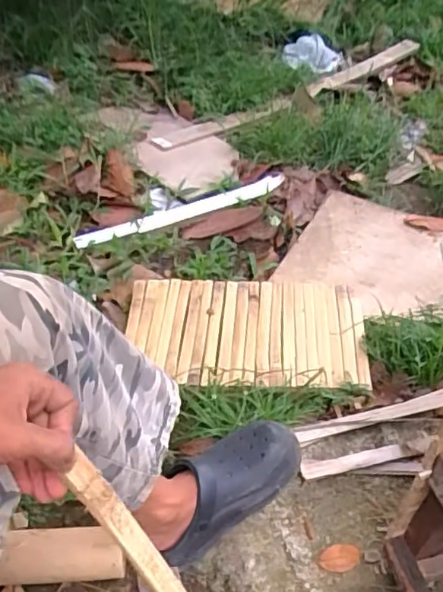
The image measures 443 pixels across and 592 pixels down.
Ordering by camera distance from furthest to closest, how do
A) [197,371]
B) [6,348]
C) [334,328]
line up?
[334,328] > [197,371] > [6,348]

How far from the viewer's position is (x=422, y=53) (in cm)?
236.2

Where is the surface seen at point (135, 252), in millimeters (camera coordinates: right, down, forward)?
(-192, -91, 1328)

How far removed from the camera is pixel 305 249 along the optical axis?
139.7 centimetres

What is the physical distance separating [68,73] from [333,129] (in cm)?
80.6

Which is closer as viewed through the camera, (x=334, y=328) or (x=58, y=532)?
(x=58, y=532)

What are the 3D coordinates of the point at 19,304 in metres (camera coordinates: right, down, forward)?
(-0.158, 0.009, 0.459)

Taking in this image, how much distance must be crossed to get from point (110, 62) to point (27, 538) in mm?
1744

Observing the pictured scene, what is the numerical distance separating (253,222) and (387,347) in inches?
20.56

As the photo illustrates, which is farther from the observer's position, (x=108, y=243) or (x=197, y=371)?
(x=108, y=243)

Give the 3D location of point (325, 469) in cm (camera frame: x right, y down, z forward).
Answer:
(16.2, 27.0, 87.1)

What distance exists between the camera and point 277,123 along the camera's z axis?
5.967 feet

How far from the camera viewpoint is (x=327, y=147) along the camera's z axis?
1.698m

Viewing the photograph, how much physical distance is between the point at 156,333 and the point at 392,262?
59.6 cm

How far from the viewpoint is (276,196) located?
1.560 metres

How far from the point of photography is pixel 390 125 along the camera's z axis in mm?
1874

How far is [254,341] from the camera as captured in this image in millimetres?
1126

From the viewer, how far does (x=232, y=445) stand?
2.684 feet

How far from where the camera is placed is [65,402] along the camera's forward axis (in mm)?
408

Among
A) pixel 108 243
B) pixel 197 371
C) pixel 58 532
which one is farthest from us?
pixel 108 243

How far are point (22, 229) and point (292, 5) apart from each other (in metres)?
1.682

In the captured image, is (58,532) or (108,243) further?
(108,243)

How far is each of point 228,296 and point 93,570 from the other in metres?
0.616
